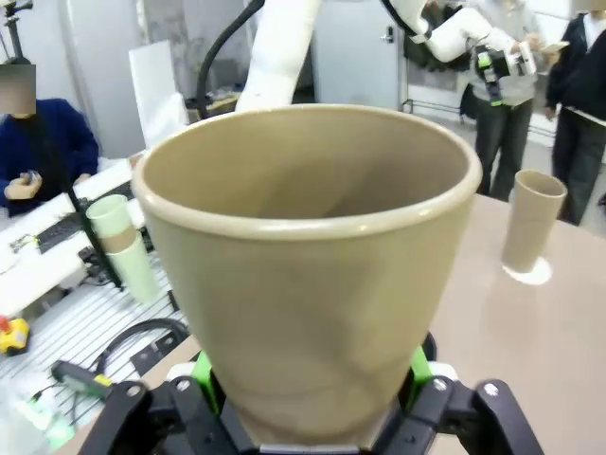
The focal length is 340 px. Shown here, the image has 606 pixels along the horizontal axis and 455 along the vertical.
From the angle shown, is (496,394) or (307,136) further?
(307,136)

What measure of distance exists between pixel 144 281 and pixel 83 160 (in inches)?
43.19

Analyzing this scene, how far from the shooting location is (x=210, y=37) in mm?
3053

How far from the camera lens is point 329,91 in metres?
4.292

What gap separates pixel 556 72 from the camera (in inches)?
58.91

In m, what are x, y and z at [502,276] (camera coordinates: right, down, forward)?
(0.325, 0.062, 0.502)

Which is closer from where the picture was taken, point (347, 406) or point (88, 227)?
point (347, 406)

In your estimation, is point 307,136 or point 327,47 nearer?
point 307,136

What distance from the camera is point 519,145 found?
1.677 m

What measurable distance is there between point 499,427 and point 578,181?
7.175 feet

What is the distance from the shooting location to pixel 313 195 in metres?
0.125

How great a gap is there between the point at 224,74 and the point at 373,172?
399.2 cm

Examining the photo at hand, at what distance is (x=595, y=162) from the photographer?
1.422 meters

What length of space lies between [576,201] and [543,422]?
6.367 ft

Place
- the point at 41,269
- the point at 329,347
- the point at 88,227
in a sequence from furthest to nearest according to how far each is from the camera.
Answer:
the point at 41,269
the point at 88,227
the point at 329,347

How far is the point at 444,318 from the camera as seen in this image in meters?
0.452

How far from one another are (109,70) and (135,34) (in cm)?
40.9

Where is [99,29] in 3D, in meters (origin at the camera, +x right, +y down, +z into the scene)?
(-1.521, -1.544, 1.878)

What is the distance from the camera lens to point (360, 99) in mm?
4150

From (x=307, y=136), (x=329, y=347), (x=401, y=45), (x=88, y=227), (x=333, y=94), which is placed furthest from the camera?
(x=333, y=94)

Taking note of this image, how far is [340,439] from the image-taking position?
104 millimetres

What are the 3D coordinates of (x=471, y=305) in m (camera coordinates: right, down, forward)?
(0.246, 0.100, 0.465)

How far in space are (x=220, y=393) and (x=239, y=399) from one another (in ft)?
0.068
